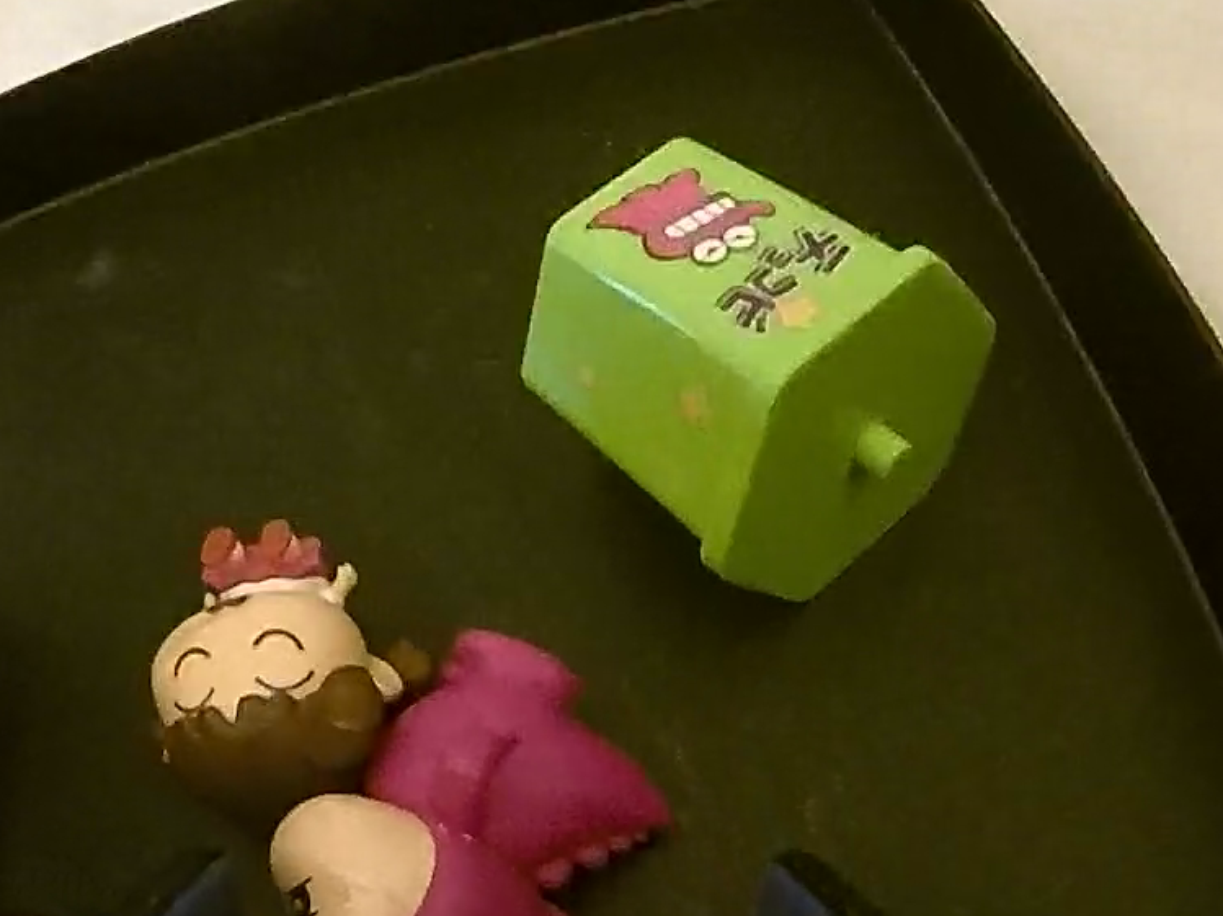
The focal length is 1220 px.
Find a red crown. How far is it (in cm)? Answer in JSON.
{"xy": [276, 552], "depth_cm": 17.5}
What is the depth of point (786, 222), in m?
0.15
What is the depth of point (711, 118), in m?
0.23
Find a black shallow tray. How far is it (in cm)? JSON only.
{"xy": [231, 265], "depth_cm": 24.2}
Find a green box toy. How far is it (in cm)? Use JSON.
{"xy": [774, 368], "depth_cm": 14.0}
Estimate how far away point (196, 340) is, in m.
0.23
